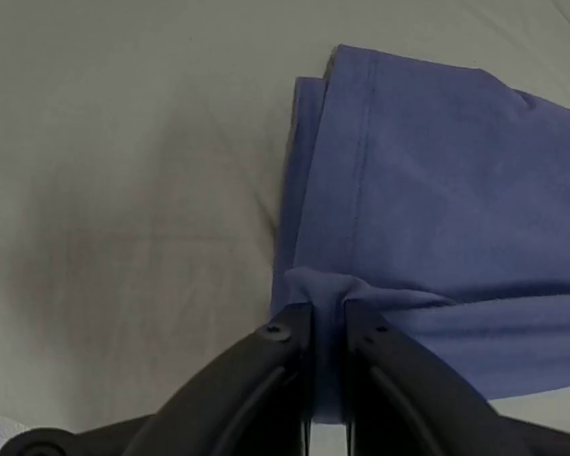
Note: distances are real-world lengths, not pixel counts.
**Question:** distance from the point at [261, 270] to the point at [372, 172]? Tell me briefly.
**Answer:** Somewhere around 2.3 inches.

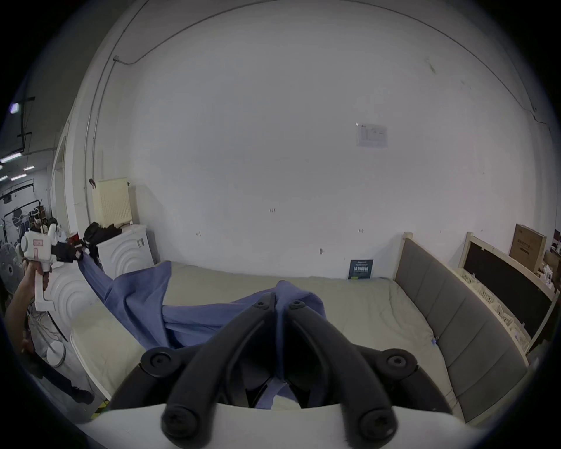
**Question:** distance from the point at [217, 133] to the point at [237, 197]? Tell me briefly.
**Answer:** Somewhere around 20.0 inches.

